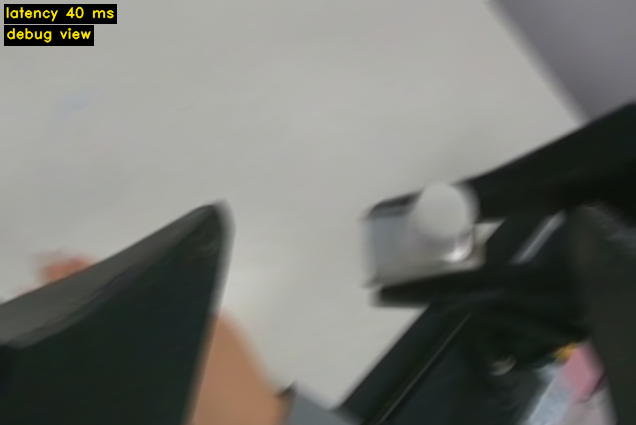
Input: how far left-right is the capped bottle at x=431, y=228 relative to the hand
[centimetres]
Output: Probably 0.9 cm to the right.
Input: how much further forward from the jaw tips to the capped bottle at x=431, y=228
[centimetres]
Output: Looks like 1.1 cm.
